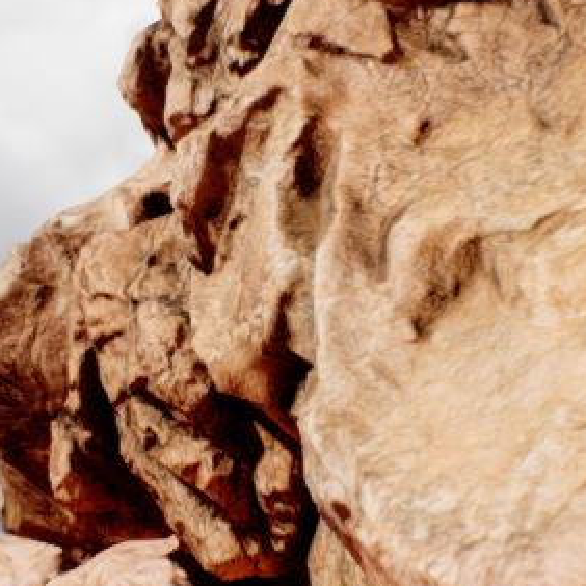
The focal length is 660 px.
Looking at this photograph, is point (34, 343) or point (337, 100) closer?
point (337, 100)

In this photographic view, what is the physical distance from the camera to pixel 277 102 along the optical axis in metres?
11.9

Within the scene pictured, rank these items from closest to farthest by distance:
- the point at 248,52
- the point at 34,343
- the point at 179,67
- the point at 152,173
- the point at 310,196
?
the point at 310,196 < the point at 248,52 < the point at 179,67 < the point at 152,173 < the point at 34,343

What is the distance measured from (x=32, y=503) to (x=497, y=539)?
2924 centimetres

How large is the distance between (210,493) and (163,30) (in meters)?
17.8

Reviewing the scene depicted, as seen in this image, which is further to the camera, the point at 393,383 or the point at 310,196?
the point at 310,196

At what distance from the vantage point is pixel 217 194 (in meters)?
12.0

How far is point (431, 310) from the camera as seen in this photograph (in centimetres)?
875

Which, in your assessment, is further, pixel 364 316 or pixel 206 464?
pixel 206 464

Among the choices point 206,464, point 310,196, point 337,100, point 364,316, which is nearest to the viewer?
point 364,316

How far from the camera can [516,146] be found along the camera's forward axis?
10584 millimetres

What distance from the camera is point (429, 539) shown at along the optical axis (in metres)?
6.25

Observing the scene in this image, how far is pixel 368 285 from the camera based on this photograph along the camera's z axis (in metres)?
9.05

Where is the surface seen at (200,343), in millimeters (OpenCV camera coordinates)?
(-1736, 925, 12064)

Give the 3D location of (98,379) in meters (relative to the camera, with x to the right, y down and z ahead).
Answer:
(-4.88, 2.14, 16.15)

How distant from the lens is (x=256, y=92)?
12.0 metres

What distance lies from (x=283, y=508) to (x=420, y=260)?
6359 mm

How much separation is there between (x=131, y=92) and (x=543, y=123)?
55.9ft

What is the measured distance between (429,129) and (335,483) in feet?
21.9

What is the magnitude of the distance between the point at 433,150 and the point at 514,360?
4.71 metres

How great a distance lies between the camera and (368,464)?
23.4 feet

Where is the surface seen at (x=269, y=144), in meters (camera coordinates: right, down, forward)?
(-0.47, -2.64, 11.78)

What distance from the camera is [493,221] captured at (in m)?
9.02
